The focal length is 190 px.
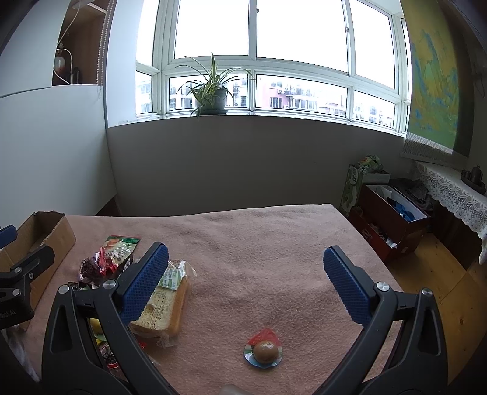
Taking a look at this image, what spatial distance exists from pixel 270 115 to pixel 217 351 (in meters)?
0.728

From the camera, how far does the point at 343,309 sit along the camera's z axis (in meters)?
0.183

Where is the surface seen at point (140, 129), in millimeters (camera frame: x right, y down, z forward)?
(-434, -259, 662)

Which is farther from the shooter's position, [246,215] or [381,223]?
[381,223]

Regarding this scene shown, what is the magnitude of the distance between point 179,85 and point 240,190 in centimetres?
108.9

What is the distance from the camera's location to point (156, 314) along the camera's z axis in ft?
0.508

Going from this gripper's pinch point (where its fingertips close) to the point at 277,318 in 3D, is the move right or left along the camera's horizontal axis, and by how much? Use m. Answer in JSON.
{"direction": "right", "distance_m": 0.038}

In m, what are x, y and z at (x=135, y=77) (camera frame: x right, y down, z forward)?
(-0.618, -0.647, 0.774)

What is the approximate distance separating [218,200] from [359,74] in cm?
168.7

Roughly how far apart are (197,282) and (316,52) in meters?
1.764

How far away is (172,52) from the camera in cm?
108.4

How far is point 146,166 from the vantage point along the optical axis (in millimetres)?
729

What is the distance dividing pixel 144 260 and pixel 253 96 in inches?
57.84

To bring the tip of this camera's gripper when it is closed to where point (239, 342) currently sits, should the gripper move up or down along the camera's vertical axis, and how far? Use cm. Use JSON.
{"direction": "down", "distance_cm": 12.9}

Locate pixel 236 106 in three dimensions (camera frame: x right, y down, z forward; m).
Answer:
(-0.062, -0.681, 1.371)

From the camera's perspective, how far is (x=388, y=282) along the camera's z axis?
0.701ft

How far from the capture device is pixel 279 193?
824 mm

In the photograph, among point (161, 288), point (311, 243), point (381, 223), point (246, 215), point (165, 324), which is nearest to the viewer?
point (165, 324)

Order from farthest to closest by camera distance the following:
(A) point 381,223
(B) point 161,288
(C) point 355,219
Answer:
(C) point 355,219 → (A) point 381,223 → (B) point 161,288

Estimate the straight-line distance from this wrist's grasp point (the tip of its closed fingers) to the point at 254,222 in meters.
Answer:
0.232

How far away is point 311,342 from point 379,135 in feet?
3.114

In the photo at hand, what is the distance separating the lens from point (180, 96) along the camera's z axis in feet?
4.279

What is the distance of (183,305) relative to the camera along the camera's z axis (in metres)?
0.198

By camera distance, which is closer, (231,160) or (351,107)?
(231,160)

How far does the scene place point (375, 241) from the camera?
0.571 m

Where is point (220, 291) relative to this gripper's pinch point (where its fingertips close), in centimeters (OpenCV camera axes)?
(-3.3, 9.5, 9.3)
